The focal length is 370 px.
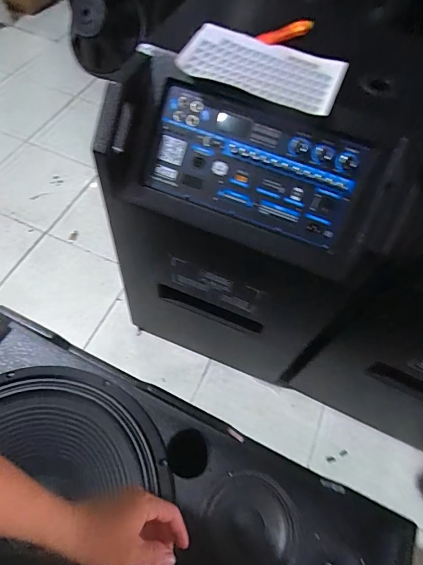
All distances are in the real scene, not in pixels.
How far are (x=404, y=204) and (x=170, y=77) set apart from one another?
18.13 inches

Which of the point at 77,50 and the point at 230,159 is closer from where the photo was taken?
the point at 230,159

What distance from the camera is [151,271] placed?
35.49 inches

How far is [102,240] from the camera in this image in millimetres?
1481

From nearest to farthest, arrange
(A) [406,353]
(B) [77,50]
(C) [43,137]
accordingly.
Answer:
(A) [406,353] < (C) [43,137] < (B) [77,50]

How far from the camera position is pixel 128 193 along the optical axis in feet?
2.313

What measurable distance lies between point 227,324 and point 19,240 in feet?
3.059

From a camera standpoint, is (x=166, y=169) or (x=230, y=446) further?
(x=166, y=169)

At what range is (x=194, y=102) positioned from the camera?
2.187ft

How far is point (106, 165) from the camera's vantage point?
26.65 inches

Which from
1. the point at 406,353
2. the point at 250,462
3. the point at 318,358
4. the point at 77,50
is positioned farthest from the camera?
the point at 77,50

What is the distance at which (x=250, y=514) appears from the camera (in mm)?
594

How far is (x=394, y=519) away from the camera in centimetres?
58.4

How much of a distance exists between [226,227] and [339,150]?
23.8 centimetres

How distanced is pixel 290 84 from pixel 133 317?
0.866 m

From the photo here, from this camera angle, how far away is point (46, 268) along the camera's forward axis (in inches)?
54.11

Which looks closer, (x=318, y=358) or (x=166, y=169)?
(x=166, y=169)

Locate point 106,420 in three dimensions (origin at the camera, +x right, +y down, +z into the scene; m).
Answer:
(-0.188, 0.246, 0.652)

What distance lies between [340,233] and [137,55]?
0.478m

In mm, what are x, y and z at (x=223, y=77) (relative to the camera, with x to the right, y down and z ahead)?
(20, -340, 606)

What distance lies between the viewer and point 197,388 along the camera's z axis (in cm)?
118.6

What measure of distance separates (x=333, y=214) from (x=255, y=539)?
1.807 ft

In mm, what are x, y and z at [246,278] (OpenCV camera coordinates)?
(75, -8, 778)
